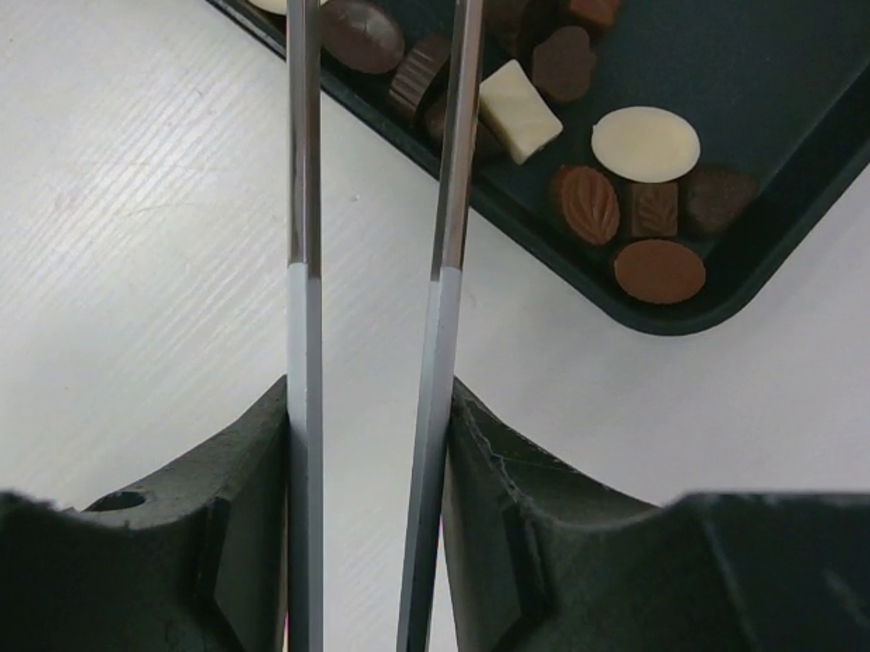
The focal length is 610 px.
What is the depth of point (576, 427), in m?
0.260
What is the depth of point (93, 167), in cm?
25.2
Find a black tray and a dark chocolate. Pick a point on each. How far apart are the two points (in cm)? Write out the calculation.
Black tray: at (793, 62), depth ≈ 23.9 cm
Dark chocolate: at (657, 264), depth ≈ 23.4 cm
Offset in the image plane ≈ 9.9 cm
Depth offset = 23.9 − 23.4 = 0.5 cm
Straight-line distance = √(offset in the image plane² + depth offset²) = √(9.9² + 0.5²) = 9.9 cm
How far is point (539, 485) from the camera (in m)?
0.080
